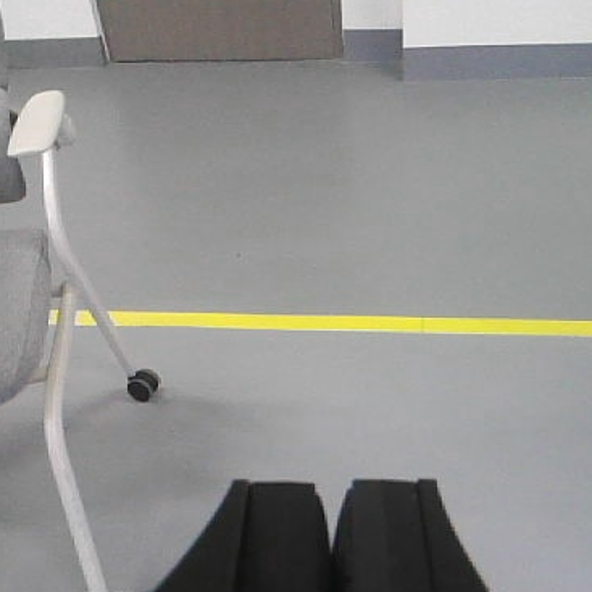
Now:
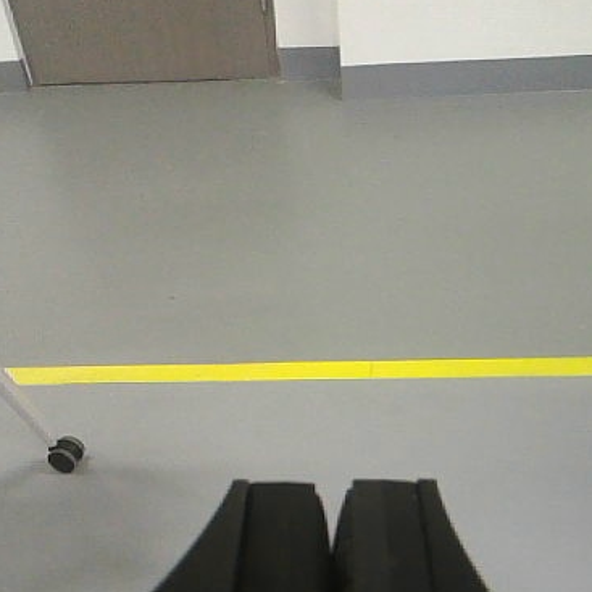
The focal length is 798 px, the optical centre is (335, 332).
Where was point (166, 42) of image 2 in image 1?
[237, 23]
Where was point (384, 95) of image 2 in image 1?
[444, 78]
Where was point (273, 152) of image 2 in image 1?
[335, 128]
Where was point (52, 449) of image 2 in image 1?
[131, 378]
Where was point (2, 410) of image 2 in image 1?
[85, 346]
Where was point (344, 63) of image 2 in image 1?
[406, 45]
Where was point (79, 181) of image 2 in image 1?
[153, 150]
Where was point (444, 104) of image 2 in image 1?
[502, 86]
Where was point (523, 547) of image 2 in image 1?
[560, 482]
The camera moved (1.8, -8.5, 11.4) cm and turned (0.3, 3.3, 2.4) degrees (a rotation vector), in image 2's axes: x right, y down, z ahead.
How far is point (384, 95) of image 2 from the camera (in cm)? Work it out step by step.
In image 1: (444, 78)
Lens distortion: small
Corrected for the turn = (444, 78) rotated by (-0.3, -3.3, -2.4) degrees = (387, 81)
Disparity in y = 81 − 95 = -14 px
Pixels from centre = 81 − 332 = -251 px
Depth = (focal length × move down − pixels from centre × move ahead) / disparity = (798 × (-8.5) − (-251) × 11.4) / (-14) = (-6783 − (-2861.4)) / (-14) = -3921.6 / (-14) = 280.1 cm
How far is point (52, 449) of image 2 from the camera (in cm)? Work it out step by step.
In image 1: (131, 378)
Lens distortion: small
Corrected for the turn = (131, 378) rotated by (-0.3, -3.3, -2.4) degrees = (83, 393)
Disparity in y = 393 − 449 = -56 px
Pixels from centre = 393 − 332 = 61 px
Depth = (focal length × move down − pixels from centre × move ahead) / disparity = (798 × (-8.5) − 61 × 11.4) / (-56) = (-6783 − 695.4) / (-56) = -7478.4 / (-56) = 133.5 cm
